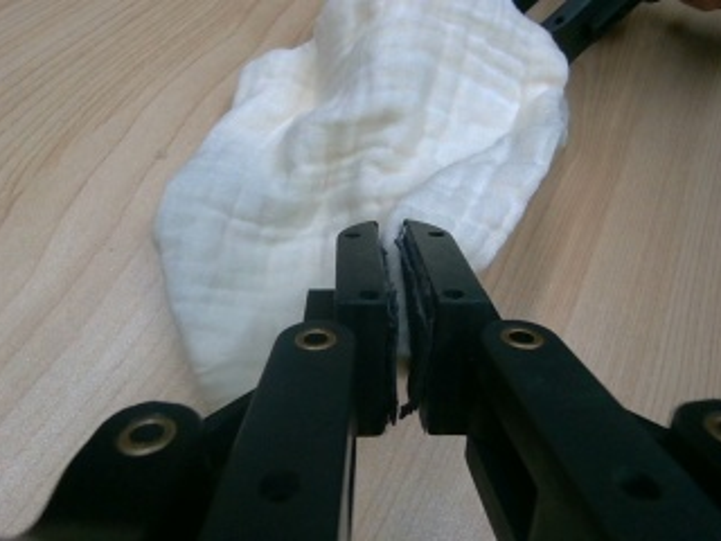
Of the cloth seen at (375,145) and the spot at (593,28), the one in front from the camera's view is the cloth seen at (375,145).
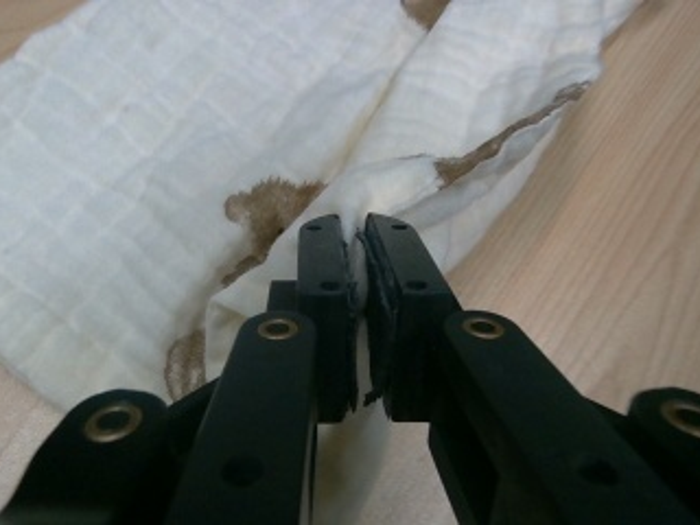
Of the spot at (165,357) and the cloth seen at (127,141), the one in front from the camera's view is the spot at (165,357).
